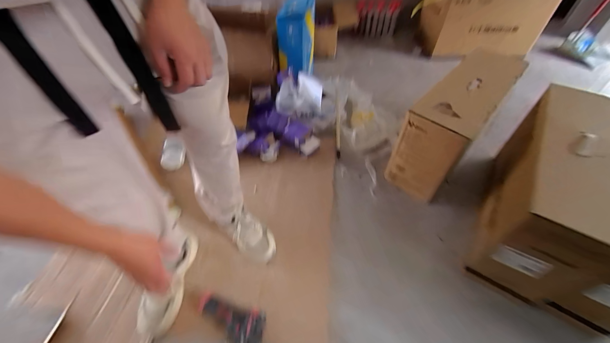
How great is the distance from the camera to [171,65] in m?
0.446

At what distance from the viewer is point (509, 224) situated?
2.216ft

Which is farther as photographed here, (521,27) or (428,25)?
(428,25)

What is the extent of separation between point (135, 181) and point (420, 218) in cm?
93.0

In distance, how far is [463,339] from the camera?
0.739 m

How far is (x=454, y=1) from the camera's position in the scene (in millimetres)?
1349

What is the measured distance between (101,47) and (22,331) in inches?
41.02

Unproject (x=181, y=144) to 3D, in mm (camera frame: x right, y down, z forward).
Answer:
(-541, -119, 1123)

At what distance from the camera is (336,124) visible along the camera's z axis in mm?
1235

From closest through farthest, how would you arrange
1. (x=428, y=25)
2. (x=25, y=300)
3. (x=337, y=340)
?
(x=337, y=340), (x=25, y=300), (x=428, y=25)

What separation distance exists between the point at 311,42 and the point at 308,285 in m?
1.229

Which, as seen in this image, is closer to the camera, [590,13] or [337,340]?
[337,340]

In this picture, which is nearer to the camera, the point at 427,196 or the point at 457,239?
the point at 457,239

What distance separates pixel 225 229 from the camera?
0.867 metres

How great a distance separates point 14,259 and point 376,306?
1265 millimetres

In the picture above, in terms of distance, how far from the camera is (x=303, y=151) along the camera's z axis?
1.165m

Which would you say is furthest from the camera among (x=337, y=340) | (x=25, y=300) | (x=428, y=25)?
(x=428, y=25)

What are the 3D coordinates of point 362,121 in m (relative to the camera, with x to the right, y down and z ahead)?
(0.291, -0.252, 1.289)

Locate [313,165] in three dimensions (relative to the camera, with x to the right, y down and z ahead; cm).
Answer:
(3.8, -2.9, 115.7)

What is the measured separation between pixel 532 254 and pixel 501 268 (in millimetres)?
112

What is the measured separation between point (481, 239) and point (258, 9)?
5.642 feet

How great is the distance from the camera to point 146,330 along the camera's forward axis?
72.1 cm

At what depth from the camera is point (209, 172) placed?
0.655 meters
